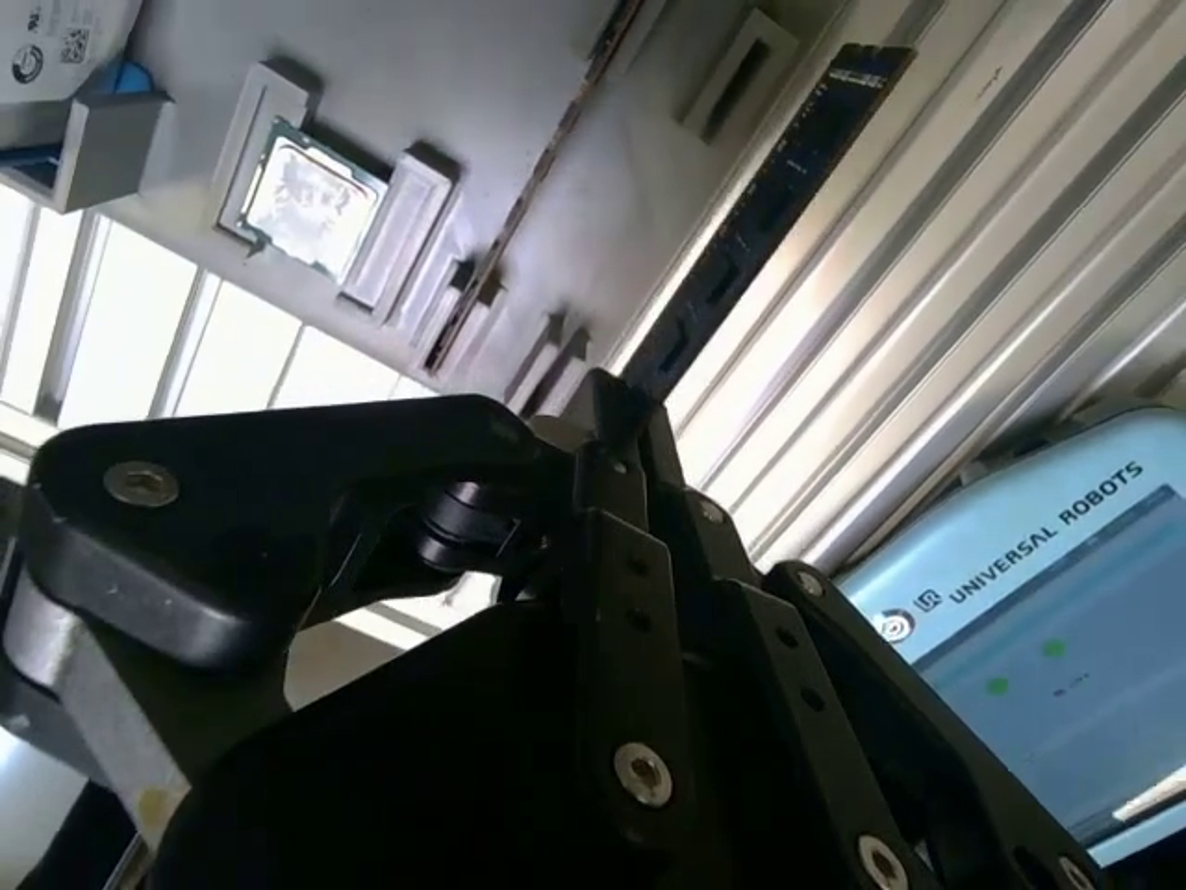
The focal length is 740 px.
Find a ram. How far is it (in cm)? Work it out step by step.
Pixel: (760, 212)
Edges: (646, 390), (881, 47)
Apparent size = √((881 - 646)² + (390 - 47)²) = 416 px
Actual size ≈ 7.2 cm
Distance = focal length × actual size / apparent size = 740 × 7.2 / 416 = 12.8 cm
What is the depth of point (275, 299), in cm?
25.6
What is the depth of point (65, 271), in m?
0.260
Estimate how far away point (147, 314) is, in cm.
26.7
